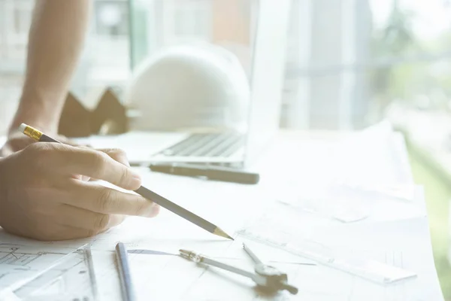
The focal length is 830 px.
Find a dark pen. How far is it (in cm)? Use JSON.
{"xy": [207, 172], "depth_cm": 95.3}
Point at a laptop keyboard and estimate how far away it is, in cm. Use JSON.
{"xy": [207, 145], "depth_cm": 107.4}
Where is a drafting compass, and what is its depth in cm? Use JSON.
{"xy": [259, 269], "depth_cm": 66.9}
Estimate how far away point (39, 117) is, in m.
0.951
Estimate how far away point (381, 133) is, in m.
1.178
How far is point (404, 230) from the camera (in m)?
0.771
